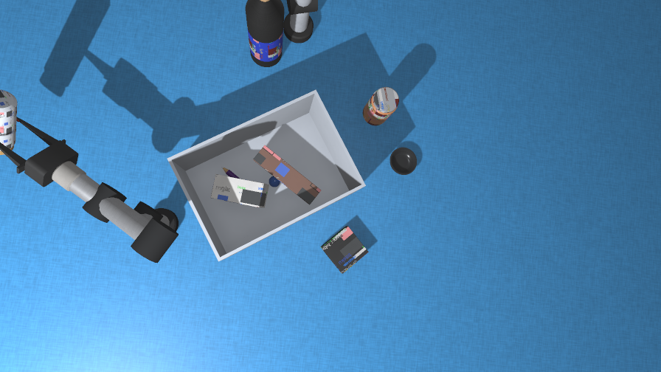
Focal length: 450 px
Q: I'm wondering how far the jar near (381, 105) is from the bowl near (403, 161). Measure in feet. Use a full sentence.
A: The 3D distance between the bowl near (403, 161) and the jar near (381, 105) comes to 0.7 feet.
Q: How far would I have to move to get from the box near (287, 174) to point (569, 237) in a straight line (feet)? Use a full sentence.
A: The distance from the box near (287, 174) to point (569, 237) is 2.7 feet.
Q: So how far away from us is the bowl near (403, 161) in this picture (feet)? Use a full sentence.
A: In this image, the depth of the bowl near (403, 161) is roughly 4.1 feet.
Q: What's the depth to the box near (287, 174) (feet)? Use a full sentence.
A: Seen from the camera, the box near (287, 174) lies at a depth of 3.7 feet.
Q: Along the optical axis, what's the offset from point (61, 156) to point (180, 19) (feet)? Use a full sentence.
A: Point (180, 19) is farther from the camera than point (61, 156) by 0.9 feet.
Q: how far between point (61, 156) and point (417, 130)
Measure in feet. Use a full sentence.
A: Measured in 3D, the distance from point (61, 156) to point (417, 130) is 2.9 feet.
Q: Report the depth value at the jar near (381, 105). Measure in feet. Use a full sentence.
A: The z-distance from the camera to the jar near (381, 105) is 3.7 feet.
